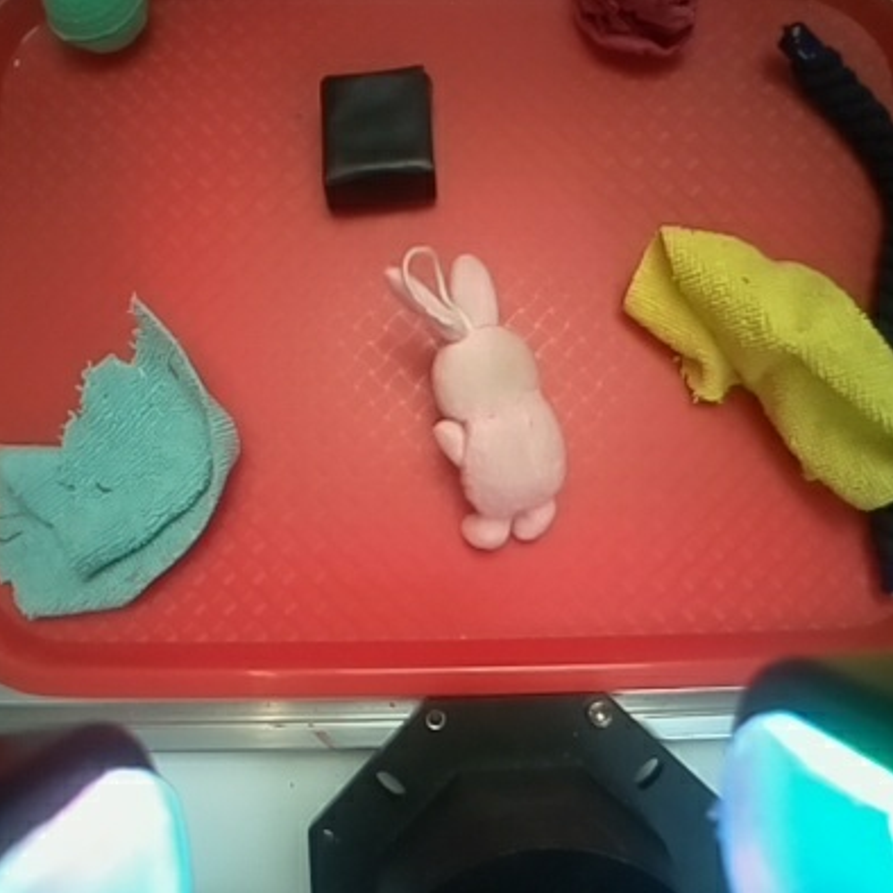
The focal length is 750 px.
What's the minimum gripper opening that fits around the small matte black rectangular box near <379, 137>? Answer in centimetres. Close to 4.0cm.
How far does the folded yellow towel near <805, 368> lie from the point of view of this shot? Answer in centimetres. I'd say 24.6cm.
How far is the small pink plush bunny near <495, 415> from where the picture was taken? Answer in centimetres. Roughly 24.9cm from the viewpoint.
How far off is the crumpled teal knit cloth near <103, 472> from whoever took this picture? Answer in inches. I'd estimate 10.6in.
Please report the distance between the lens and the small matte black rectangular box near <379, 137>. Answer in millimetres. It's about 270mm away.
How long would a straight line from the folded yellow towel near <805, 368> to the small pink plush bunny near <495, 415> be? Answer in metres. Estimated: 0.105m.
